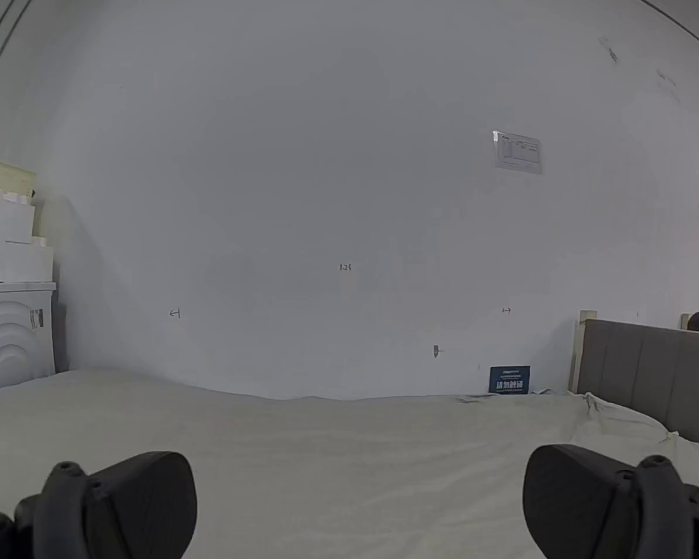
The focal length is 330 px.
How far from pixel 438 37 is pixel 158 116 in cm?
125.7

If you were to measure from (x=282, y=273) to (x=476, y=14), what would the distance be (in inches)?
59.30

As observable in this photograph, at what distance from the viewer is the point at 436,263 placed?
1.17m

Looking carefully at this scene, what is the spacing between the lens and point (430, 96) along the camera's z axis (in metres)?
1.18

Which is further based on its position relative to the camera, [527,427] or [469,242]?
[469,242]

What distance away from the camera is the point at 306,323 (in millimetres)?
1157

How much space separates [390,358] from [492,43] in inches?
57.58

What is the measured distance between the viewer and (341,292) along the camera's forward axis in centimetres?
116.2

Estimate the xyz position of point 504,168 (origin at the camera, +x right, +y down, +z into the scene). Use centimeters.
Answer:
(60.7, -44.2, 117.6)

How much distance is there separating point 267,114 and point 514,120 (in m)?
1.00

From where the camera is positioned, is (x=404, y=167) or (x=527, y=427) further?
(x=404, y=167)

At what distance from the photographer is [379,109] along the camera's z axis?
1179 millimetres

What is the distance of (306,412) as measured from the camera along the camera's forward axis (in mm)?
942

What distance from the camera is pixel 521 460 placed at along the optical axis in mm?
603

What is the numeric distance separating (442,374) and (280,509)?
826 millimetres

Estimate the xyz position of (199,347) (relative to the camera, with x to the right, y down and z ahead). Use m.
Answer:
(-0.565, 0.249, 1.154)

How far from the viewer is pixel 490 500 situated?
478mm

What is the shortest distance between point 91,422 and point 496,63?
194.1 centimetres

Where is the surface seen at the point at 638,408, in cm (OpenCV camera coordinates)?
(85.0, 37.4, 68.0)

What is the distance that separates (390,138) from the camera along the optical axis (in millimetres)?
1177
